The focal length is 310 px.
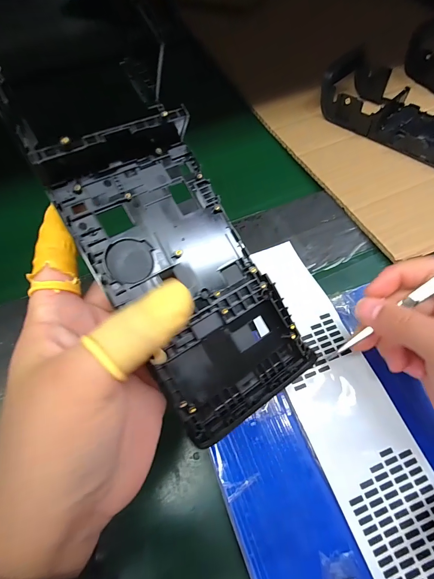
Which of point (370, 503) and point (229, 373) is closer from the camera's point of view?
point (229, 373)

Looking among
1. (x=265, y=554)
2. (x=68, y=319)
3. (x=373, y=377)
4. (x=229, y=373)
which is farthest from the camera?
(x=373, y=377)

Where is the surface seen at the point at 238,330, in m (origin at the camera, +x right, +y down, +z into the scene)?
(0.011, 0.021, 0.155)

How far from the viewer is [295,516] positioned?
18.8 cm

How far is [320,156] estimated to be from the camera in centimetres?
33.4

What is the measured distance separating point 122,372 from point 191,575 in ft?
0.547

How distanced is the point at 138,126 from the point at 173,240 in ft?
0.180

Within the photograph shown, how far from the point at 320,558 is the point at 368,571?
26mm

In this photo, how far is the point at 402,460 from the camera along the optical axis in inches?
7.76

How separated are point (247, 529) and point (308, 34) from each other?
2.471 feet

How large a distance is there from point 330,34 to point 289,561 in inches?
29.53

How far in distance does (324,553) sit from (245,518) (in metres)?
0.049

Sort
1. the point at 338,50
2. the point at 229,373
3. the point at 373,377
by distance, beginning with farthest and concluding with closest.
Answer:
the point at 338,50 → the point at 373,377 → the point at 229,373

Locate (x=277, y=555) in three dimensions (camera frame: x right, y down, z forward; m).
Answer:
(0.035, 0.156, 0.180)

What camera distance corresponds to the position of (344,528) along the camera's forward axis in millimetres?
183

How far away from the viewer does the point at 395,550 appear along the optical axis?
17.8 centimetres

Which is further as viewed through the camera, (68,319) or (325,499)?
(325,499)

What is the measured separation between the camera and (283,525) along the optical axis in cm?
18.7

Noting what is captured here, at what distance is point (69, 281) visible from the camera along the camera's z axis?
13.6 cm

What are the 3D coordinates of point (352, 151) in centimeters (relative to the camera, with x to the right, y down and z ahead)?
(14.9, -15.2, 33.6)

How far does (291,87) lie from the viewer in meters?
0.535

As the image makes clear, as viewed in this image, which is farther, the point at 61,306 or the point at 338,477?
the point at 338,477

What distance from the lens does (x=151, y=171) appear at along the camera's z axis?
15.8 cm
